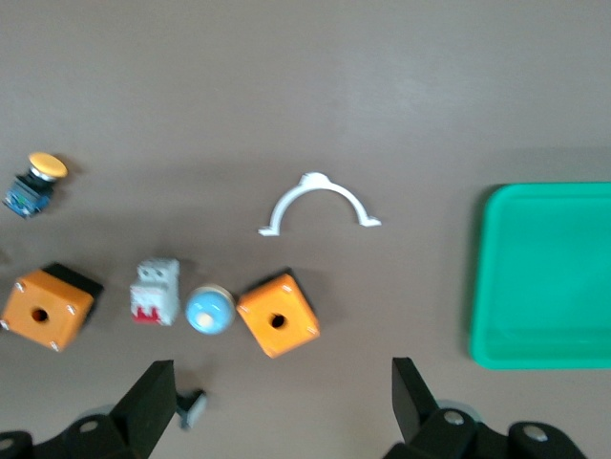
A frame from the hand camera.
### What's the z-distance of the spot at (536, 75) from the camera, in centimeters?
44.6

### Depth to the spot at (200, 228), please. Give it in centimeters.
49.2

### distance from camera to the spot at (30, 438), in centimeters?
10.2

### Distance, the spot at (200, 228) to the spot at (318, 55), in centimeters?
26.3

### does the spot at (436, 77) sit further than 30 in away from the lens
No

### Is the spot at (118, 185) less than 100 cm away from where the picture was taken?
Yes

